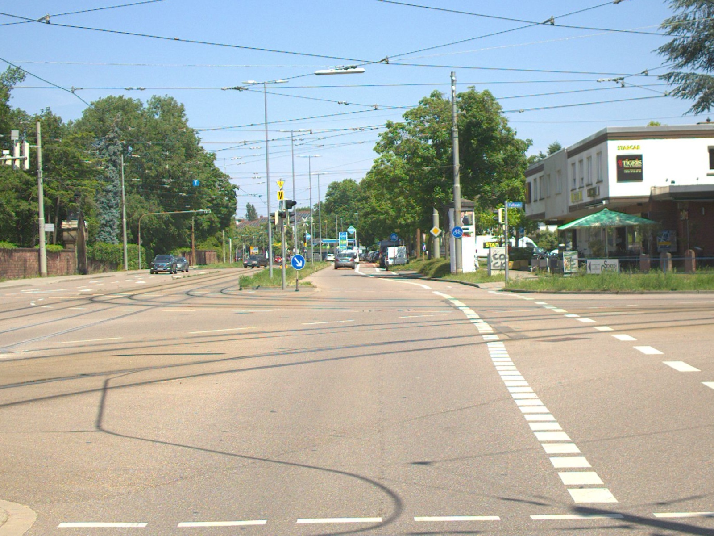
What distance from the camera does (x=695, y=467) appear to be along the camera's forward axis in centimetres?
1037

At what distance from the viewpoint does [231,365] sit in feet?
66.2

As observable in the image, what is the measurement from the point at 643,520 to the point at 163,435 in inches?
202

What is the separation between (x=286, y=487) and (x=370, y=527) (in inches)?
54.4

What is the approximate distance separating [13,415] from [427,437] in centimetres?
430

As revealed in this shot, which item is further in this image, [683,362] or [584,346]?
[584,346]

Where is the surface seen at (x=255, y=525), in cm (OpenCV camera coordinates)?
(-56, 142, 852)

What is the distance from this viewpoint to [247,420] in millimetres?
13601

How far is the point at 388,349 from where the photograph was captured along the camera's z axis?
22.5 metres

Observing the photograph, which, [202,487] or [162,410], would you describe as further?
[162,410]

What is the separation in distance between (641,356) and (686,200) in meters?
53.9

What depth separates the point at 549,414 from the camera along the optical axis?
13.7 metres

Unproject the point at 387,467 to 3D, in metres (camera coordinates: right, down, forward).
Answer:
(0.21, 1.38, 10.62)

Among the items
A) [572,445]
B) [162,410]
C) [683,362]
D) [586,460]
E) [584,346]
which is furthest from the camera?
[584,346]

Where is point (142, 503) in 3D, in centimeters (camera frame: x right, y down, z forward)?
(-131, 143, 938)

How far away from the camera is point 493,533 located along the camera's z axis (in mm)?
8176

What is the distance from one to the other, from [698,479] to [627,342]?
13.4 m

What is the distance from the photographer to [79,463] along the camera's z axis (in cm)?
1109

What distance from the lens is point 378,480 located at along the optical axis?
10.0 metres

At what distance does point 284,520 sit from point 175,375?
10.1m

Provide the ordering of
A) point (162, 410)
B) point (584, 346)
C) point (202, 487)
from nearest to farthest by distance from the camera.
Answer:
1. point (202, 487)
2. point (162, 410)
3. point (584, 346)

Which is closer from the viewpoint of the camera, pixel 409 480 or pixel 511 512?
pixel 511 512

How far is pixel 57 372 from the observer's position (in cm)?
1958
